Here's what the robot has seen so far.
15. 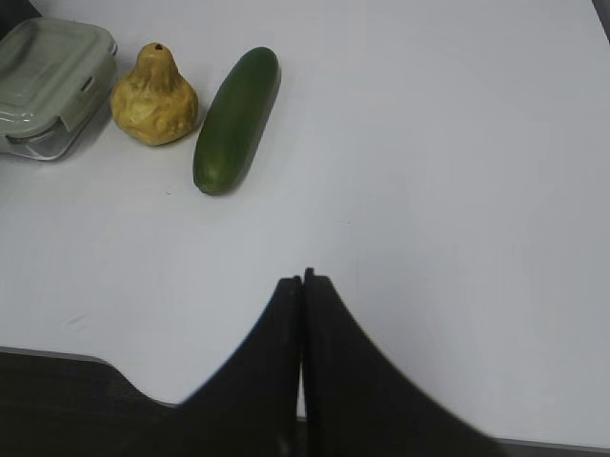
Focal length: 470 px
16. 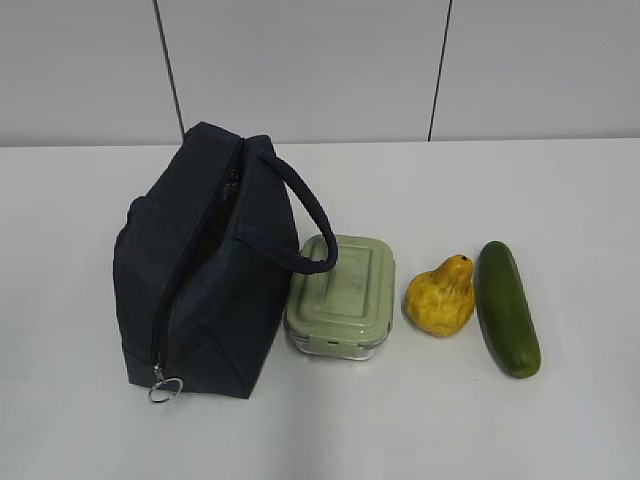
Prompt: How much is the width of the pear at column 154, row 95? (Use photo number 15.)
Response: 7.1 cm

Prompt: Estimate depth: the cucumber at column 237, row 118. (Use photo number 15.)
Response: 41.1 cm

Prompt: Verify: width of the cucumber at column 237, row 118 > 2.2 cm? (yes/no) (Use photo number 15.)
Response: yes

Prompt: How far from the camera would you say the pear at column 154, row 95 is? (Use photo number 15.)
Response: 39.8 cm

